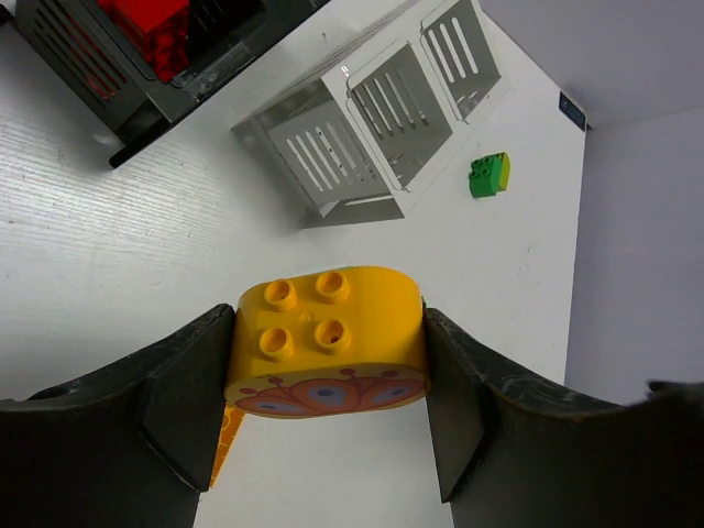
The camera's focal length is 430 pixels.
As the crow flies, the surface at (x=321, y=39) to the surface at (x=369, y=96) is 4.1 inches.
A string stretched from the surface at (x=198, y=222) to the surface at (x=394, y=87) would measure 7.3 inches.
From the surface at (x=116, y=358) to the surface at (x=87, y=241) it is 3.3 inches.
Looking at the surface at (x=321, y=39) and the surface at (x=453, y=453), the camera sits closer to the surface at (x=453, y=453).
For the surface at (x=87, y=241) versus the surface at (x=198, y=222), closer to the camera is the surface at (x=87, y=241).
The z-distance from the camera to the surface at (x=369, y=96) is 14.1 inches.
From where the picture was taken, the surface at (x=116, y=358) is about 12.0 inches away.
